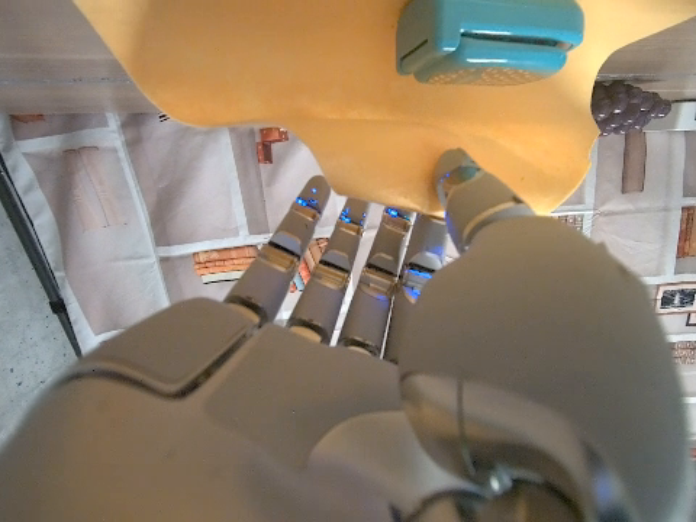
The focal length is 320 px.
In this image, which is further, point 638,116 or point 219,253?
point 219,253

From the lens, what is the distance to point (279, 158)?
0.57 m

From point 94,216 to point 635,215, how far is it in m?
1.05

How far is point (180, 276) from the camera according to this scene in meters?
0.62

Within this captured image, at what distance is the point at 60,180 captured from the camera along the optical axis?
57.5cm

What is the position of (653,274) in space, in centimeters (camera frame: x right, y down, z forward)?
(66.8, 2.8, 67.7)

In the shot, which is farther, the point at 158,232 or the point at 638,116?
the point at 158,232

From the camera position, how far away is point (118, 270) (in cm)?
61.9

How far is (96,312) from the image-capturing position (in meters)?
0.64

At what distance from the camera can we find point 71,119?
0.55m

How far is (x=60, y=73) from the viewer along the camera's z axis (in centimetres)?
27.7

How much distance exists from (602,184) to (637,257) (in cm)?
17.6

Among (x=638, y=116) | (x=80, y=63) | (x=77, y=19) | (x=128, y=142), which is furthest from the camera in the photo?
(x=128, y=142)

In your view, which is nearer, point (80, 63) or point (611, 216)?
point (80, 63)

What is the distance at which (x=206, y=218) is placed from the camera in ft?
1.96

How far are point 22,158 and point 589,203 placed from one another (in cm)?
104.6

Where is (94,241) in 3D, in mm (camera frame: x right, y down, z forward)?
(-459, -32, 604)

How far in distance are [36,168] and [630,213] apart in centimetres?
111.5

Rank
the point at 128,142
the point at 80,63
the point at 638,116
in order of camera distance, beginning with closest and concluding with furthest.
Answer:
1. the point at 80,63
2. the point at 638,116
3. the point at 128,142

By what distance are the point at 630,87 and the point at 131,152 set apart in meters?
0.72

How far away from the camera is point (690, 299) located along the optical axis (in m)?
0.69

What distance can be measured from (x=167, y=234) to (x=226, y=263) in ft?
0.37

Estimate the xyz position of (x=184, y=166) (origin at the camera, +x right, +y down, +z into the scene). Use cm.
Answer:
(-28.2, -15.2, 57.3)
